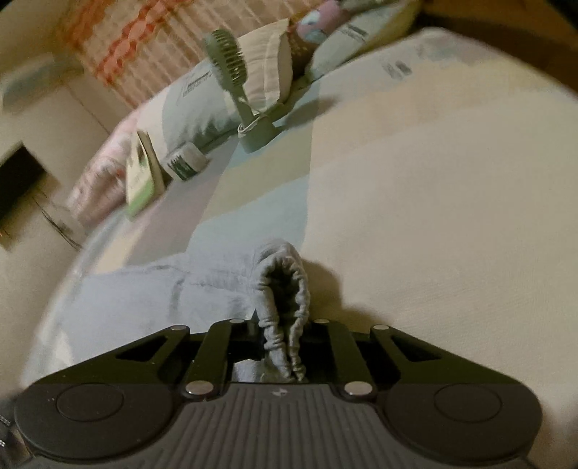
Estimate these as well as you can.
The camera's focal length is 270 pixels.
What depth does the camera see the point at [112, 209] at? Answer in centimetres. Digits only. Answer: 117.7
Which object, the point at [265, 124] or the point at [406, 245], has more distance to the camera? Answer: point at [265, 124]
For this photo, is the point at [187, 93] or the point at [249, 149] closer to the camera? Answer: point at [249, 149]
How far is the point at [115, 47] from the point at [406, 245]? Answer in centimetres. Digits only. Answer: 302.3
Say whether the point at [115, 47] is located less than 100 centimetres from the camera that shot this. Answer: No.
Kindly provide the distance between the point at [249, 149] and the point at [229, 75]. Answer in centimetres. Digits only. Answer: 12.9
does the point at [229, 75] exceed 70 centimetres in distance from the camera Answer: No.
